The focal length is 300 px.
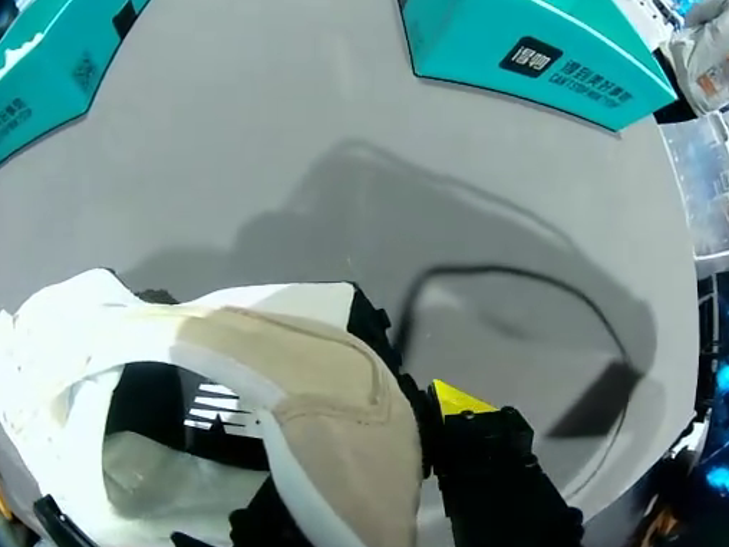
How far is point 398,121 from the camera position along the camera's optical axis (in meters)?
0.263

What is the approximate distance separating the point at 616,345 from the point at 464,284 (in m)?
0.245

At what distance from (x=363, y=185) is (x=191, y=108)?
7.63 inches

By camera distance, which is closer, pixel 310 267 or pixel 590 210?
pixel 310 267

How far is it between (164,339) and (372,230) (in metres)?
0.189

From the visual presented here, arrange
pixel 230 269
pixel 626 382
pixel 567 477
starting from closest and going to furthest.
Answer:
pixel 230 269 → pixel 567 477 → pixel 626 382

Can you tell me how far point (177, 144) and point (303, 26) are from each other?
19.5 centimetres

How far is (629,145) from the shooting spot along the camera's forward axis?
1.106 feet

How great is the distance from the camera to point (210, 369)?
2.89 inches

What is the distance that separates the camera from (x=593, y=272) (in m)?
0.283

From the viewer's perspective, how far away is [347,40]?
0.267 metres

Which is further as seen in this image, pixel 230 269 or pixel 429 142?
pixel 429 142

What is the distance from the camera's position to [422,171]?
260 millimetres

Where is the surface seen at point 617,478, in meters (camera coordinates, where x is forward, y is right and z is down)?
(0.259, 0.374, 0.322)

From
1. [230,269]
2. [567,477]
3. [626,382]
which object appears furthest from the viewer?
[626,382]

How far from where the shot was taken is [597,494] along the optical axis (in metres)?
0.251

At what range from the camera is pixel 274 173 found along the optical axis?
0.782 feet

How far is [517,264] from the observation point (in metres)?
0.265

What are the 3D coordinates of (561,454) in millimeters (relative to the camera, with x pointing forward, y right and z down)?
(249, 220, 212)

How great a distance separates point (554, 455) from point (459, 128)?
37.6cm

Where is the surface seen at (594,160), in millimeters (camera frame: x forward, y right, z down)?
(309, 312, -160)

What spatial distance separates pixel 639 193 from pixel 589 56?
0.266 metres

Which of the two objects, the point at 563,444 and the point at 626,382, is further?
the point at 626,382
